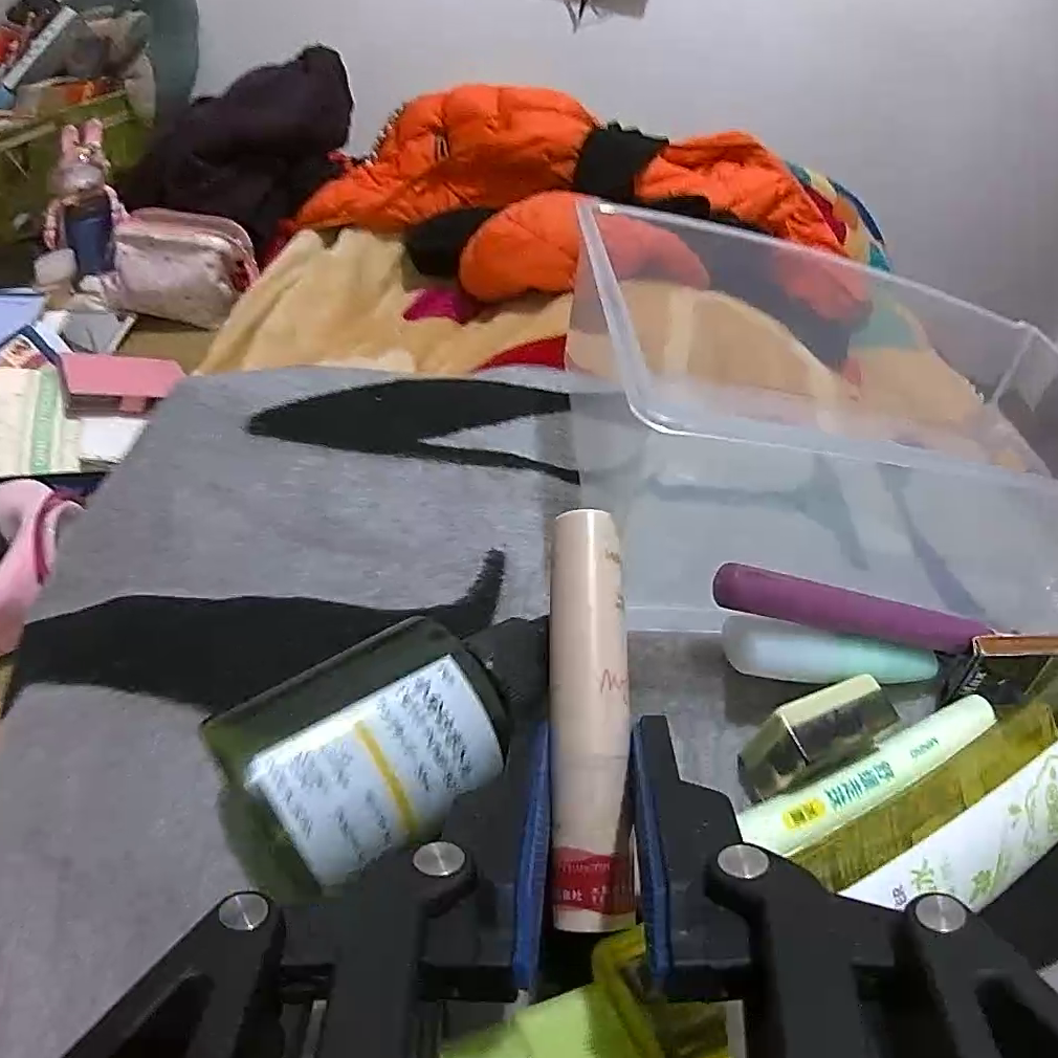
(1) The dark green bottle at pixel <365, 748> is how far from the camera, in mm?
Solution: 99 mm
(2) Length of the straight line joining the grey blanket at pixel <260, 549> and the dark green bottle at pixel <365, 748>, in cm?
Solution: 10 cm
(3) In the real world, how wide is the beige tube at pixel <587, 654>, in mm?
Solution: 15 mm
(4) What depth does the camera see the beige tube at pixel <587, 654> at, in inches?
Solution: 5 in
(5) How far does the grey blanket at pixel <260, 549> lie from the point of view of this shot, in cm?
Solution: 17 cm
